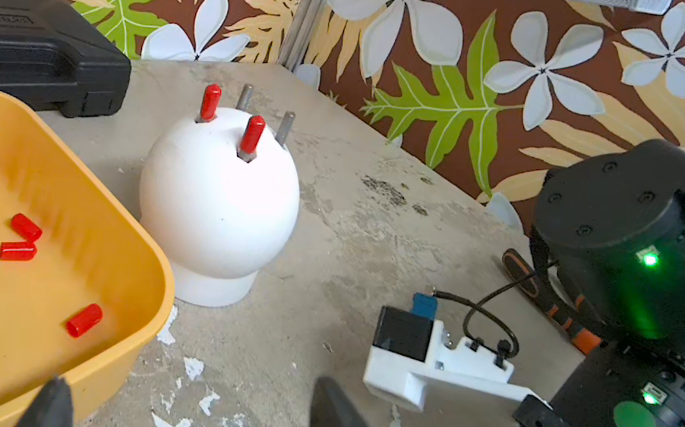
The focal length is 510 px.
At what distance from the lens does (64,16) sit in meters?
0.497

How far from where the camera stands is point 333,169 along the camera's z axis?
653mm

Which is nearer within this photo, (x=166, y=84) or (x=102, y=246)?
(x=102, y=246)

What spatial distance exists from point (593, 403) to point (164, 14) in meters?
0.650

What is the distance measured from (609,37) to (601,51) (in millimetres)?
18

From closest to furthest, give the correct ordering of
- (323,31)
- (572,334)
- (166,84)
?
(572,334) < (166,84) < (323,31)

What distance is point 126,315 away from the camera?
29.7 centimetres

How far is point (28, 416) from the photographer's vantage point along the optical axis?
7.7 cm

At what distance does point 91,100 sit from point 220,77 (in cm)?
29.7

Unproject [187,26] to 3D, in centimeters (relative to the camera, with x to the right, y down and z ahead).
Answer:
(-24.1, -27.6, 74.9)

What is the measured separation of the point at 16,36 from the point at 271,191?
299mm

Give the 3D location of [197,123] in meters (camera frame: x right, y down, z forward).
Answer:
(-0.097, -0.057, 0.333)

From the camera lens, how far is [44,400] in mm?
81

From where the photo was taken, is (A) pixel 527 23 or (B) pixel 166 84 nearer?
(B) pixel 166 84

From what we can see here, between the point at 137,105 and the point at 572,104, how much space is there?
0.568m

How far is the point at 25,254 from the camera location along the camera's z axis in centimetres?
30.5

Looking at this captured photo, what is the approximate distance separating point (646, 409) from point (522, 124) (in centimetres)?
56.4

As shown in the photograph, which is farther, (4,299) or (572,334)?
(572,334)

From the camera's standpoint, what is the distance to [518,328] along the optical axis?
56.4 centimetres

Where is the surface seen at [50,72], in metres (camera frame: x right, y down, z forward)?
(-0.278, -0.124, 0.429)

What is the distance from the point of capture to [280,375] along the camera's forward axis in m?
0.363

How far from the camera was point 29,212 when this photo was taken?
33.2 centimetres

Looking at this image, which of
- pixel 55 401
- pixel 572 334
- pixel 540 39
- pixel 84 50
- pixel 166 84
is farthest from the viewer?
pixel 540 39
